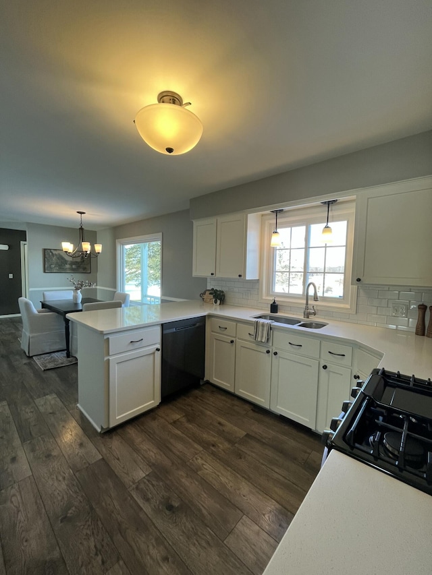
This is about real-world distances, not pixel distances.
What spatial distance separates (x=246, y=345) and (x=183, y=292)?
1924mm

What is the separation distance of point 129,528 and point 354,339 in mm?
1816

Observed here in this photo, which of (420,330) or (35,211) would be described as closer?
(420,330)

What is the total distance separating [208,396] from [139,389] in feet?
2.66

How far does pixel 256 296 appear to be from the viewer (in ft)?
9.87

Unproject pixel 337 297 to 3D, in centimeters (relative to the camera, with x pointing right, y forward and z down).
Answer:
(124, 242, 10)

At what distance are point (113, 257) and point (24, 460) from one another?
185 inches

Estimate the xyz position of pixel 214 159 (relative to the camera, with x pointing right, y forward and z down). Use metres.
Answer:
(-0.02, 2.19, -1.19)

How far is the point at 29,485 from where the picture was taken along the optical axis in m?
1.49

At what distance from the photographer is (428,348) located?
158cm

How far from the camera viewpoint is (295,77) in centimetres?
124

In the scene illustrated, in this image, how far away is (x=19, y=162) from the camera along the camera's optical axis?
2.31 meters

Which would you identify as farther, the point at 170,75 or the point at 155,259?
the point at 155,259

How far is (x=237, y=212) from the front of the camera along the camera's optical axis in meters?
2.80

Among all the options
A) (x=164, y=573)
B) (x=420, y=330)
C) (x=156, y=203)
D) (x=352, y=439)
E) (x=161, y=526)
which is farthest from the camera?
(x=156, y=203)

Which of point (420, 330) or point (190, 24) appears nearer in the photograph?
point (190, 24)

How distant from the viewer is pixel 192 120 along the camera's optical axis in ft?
3.95

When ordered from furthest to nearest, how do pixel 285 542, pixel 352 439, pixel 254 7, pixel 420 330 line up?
pixel 420 330, pixel 254 7, pixel 352 439, pixel 285 542

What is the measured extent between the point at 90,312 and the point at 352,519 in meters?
2.48

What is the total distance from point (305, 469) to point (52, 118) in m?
3.01

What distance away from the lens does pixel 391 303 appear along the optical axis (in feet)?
6.75

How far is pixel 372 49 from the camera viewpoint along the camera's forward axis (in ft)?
3.55

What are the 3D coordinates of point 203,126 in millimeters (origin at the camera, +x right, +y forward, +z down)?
(-89, 1686, -1150)
